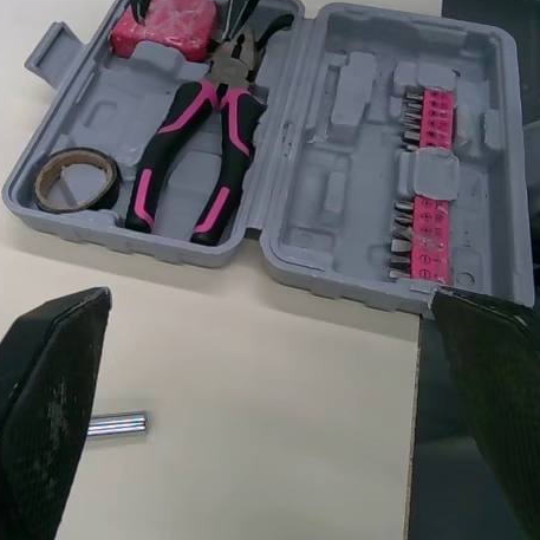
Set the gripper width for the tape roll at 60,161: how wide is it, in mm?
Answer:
43 mm.
